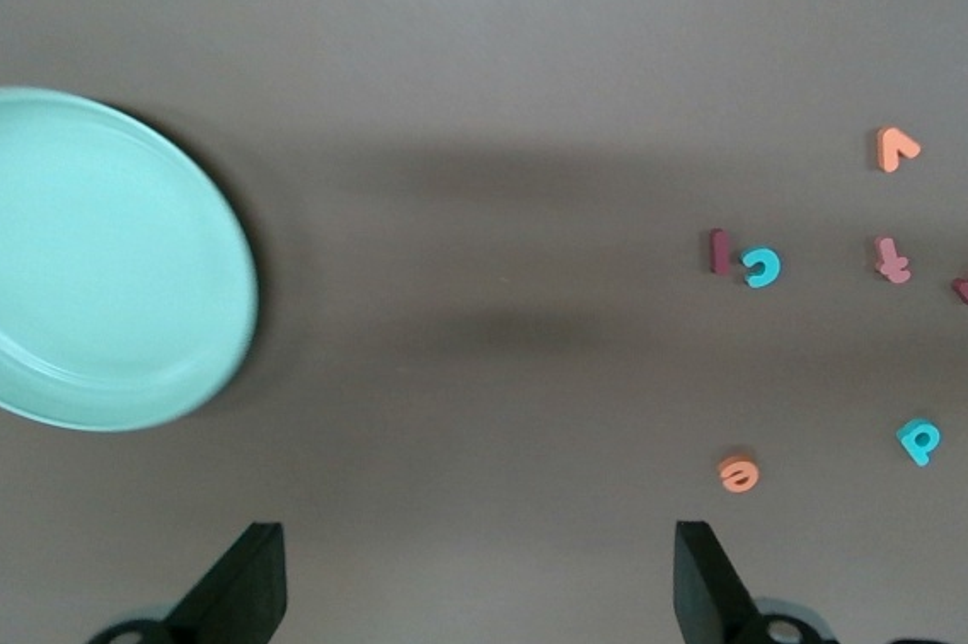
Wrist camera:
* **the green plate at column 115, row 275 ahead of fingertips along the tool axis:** 224 millimetres
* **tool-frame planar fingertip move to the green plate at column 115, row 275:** left by 229 millimetres, up by 50 millimetres
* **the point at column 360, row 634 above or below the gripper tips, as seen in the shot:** below
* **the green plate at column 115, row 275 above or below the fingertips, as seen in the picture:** above
